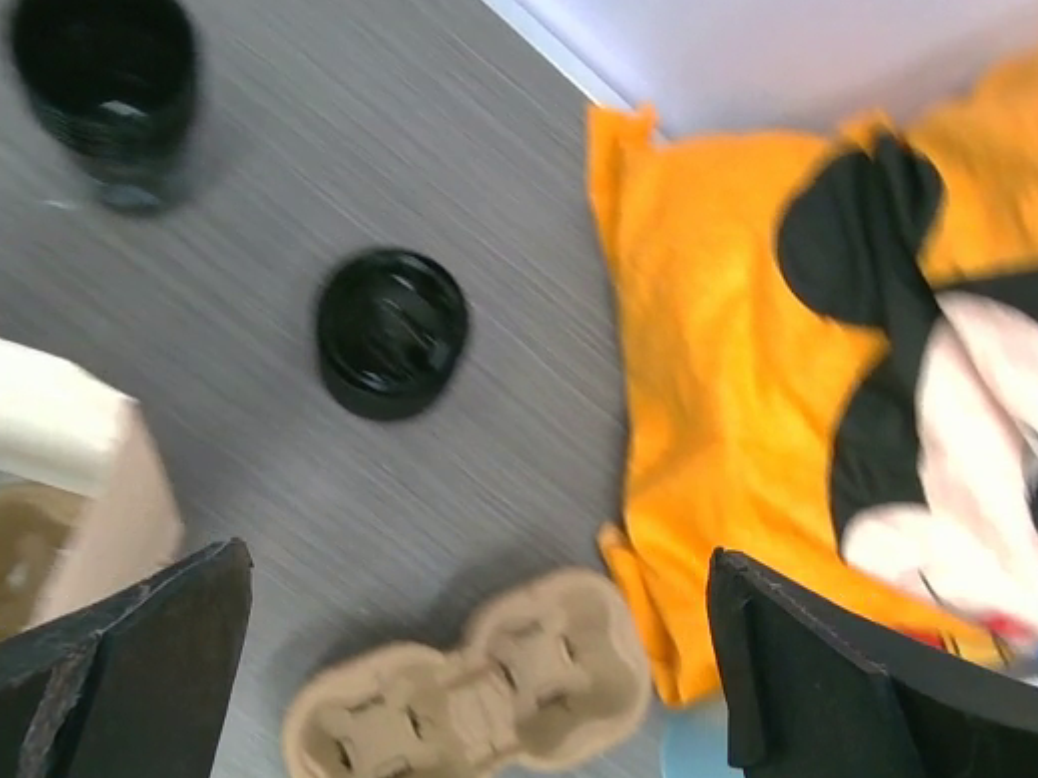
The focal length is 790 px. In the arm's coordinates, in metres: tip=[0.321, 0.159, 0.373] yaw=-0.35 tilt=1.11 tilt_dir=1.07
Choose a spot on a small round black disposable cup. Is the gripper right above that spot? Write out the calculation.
Small round black disposable cup: at (107, 57)
Where the gripper would land: (311, 615)
Gap right in the picture ~ -0.137 m
Gap up in the picture ~ 0.296 m
Picture right, in the arm's axes = (cos(yaw), sin(yaw)) = (cos(-0.35), sin(-0.35)) = (0.939, -0.343)
Picture up, in the arm's axes = (-sin(yaw), cos(yaw)) = (0.343, 0.939)
Move = gap right * picture right + gap up * picture up = -0.137 * (0.939, -0.343) + 0.296 * (0.343, 0.939) = (-0.027, 0.325) m
Goal = tip + move = (0.321, 0.159) + (-0.027, 0.325) = (0.294, 0.484) m
Length of the move = sqrt((-0.027)**2 + 0.325**2) = 0.326 m
Lined up (within 0.02 m)? 0.326 >= 0.02, so no
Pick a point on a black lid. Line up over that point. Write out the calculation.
Black lid: at (391, 307)
Where the gripper would land: (311, 615)
Gap right in the picture ~ 0.029 m
Gap up in the picture ~ 0.177 m
Picture right, in the arm's axes = (cos(yaw), sin(yaw)) = (cos(-0.35), sin(-0.35)) = (0.939, -0.343)
Picture up, in the arm's axes = (-sin(yaw), cos(yaw)) = (0.343, 0.939)
Move = gap right * picture right + gap up * picture up = 0.029 * (0.939, -0.343) + 0.177 * (0.343, 0.939) = (0.088, 0.156) m
Goal = tip + move = (0.321, 0.159) + (0.088, 0.156) = (0.409, 0.315) m
Length of the move = sqrt(0.088**2 + 0.156**2) = 0.179 m
Lined up already (within 0.02 m)? 0.179 >= 0.02, so no
